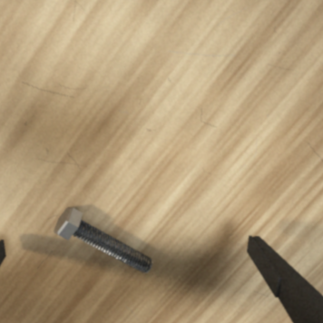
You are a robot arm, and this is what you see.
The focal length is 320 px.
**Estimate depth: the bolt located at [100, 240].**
13.8cm.

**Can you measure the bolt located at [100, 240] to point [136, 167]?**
3.5cm.

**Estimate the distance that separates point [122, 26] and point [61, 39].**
2.3cm.

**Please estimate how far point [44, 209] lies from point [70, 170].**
2.2cm.

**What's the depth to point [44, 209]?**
13.6cm.

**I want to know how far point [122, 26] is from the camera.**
11.8cm.

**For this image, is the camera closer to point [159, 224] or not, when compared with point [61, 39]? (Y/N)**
N.

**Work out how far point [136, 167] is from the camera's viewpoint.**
14.0cm.

